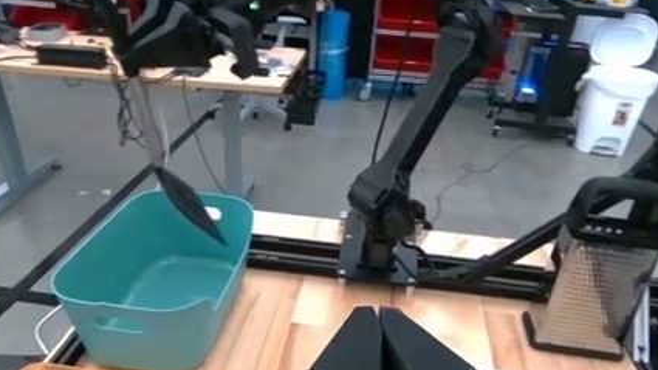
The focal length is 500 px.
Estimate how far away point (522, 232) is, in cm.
264.0
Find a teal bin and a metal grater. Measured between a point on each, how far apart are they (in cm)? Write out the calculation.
Teal bin: at (147, 282), depth ~ 75.7 cm
Metal grater: at (609, 248), depth ~ 61.1 cm
Difference in the image plane ~ 62.0 cm
Depth difference = 75.7 - 61.1 = 14.6 cm
Straight-line distance = sqrt(difference in the image plane**2 + depth difference**2) = sqrt(62.0**2 + 14.6**2) = 63.7 cm
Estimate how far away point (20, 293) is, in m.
2.021
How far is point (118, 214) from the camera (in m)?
0.701
